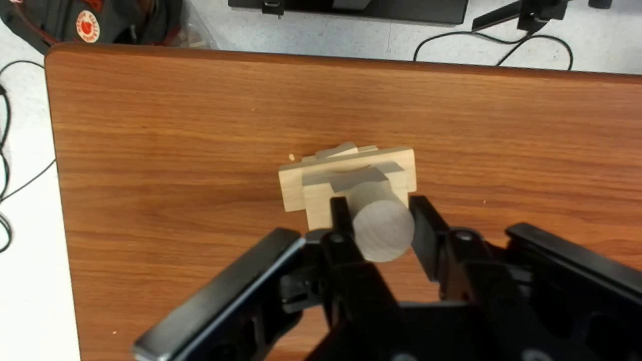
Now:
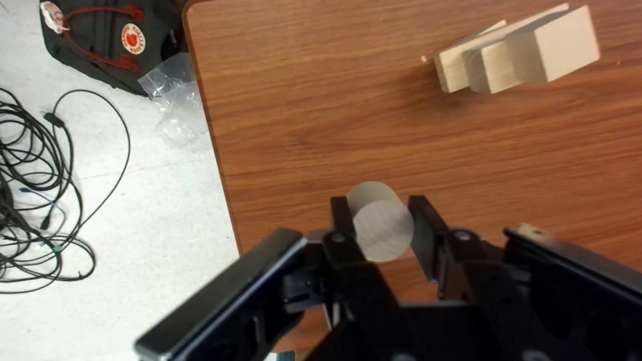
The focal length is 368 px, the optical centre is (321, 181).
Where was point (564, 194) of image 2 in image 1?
hidden
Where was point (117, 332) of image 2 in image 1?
[21, 315]
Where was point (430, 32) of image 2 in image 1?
[301, 133]
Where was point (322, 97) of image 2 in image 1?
[181, 172]
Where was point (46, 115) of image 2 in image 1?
out of view
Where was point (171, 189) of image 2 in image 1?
hidden
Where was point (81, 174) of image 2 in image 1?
[14, 147]
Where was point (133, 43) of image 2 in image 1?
[87, 31]
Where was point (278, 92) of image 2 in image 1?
[135, 159]
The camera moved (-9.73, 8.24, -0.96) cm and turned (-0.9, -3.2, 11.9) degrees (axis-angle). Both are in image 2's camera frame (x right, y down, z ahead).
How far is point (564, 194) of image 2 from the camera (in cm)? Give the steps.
Match in image 1: hidden, so can't triangulate
Depth by eye ~ 34.1 cm
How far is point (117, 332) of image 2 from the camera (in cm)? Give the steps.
Match in image 1: (21, 315)
Lens distortion: small
Corrected for the turn = (21, 315) rotated by (0.9, 3.2, -11.9) degrees = (87, 357)
Parallax in x = 87 - 117 = -30 px
Pixels from centre = 87 - 321 = -234 px
Depth = (focal length * move right - pixels from centre * move ahead) / parallax = (368 * (-9.73) - (-234) * (-0.96)) / (-30) = (-3580.64 - 224.64) / (-30) = -3805.28 / (-30) = 126.8 cm
